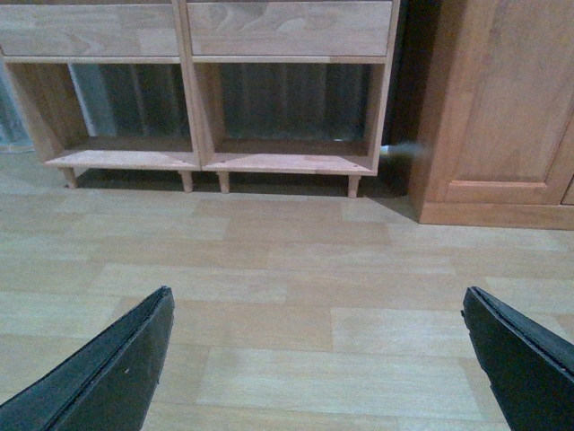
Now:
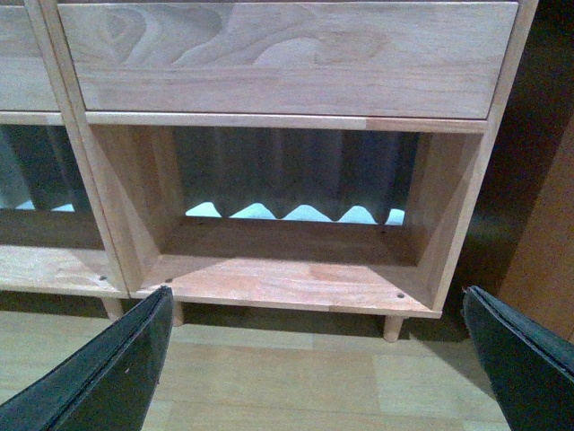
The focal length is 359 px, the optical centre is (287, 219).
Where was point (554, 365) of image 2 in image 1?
on the gripper
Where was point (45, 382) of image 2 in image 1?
on the gripper
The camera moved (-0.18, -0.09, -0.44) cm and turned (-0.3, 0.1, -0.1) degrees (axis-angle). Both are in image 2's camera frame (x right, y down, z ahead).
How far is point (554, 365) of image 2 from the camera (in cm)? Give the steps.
Same point in image 1: it moves with the camera, so can't triangulate
Depth ≈ 7.1 cm
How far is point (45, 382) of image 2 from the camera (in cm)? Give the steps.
Same point in image 1: it moves with the camera, so can't triangulate
Depth ≈ 6.5 cm
